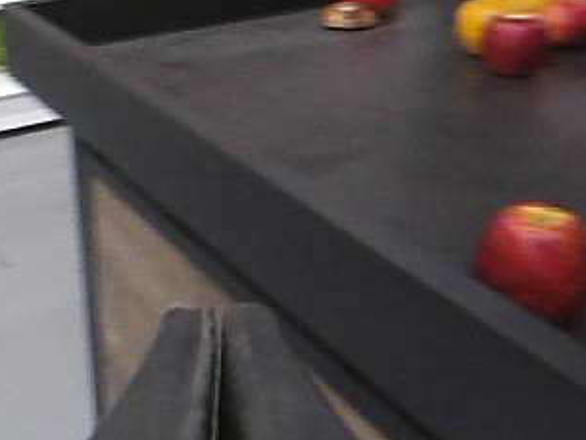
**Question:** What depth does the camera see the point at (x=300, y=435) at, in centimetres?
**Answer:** about 8.8 centimetres

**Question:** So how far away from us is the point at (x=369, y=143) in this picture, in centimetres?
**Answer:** about 94.2 centimetres

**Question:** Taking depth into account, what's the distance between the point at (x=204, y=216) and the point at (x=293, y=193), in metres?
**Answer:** about 0.151 metres

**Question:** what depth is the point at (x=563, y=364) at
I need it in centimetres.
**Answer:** about 48.0 centimetres

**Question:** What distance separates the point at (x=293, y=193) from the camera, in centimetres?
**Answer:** about 67.3 centimetres

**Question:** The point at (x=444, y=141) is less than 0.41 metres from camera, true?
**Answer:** nope

